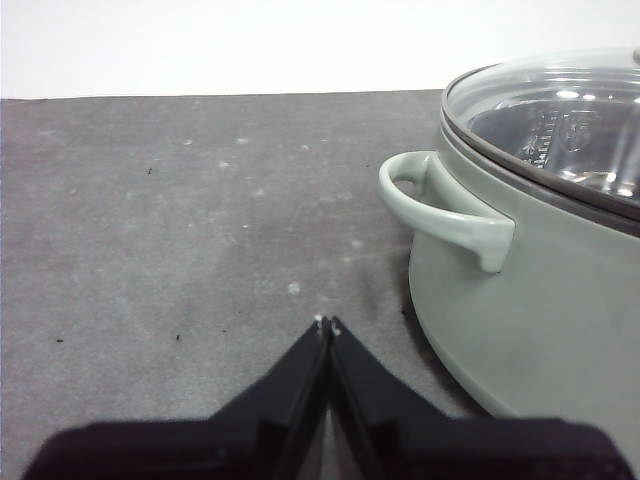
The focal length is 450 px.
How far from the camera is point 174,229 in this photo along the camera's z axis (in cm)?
39.1

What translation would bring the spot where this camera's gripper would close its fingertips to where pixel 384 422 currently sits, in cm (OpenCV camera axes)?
(0.8, 0.0, -6.6)

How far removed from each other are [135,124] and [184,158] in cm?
14.4

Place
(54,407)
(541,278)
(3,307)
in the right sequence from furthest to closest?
(3,307) > (54,407) > (541,278)

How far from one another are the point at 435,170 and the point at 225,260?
19.6 centimetres

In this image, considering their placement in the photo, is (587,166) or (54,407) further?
(587,166)

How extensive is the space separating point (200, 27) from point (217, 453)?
72.2cm

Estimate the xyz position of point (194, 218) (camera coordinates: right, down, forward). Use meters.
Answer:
(-0.119, -0.020, 0.408)

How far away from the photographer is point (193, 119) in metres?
0.621

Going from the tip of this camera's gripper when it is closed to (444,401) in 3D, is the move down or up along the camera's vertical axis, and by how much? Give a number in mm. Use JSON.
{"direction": "down", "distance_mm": 61}

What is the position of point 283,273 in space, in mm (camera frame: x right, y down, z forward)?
(-33, 25, 342)

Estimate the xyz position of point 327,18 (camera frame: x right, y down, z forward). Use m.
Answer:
(0.000, -0.331, 0.680)

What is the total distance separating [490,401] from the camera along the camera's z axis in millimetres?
215

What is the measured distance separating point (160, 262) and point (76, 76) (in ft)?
1.609

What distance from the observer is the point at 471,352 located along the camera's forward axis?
219mm

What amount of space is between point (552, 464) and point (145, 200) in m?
0.435

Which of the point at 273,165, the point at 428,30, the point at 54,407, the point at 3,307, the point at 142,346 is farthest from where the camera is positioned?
the point at 428,30

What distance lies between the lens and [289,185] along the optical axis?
46.1 centimetres

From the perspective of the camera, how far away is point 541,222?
16.6cm

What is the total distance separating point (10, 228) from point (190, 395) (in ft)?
0.853

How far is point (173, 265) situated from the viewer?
1.145 feet

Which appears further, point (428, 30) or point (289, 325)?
point (428, 30)

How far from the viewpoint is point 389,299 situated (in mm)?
318

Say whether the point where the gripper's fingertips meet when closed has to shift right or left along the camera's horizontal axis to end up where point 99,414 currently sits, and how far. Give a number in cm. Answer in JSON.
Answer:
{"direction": "left", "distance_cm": 12.1}

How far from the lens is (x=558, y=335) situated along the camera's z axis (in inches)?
6.89

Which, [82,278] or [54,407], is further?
[82,278]

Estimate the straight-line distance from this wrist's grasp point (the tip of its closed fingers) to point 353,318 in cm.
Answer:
17.2
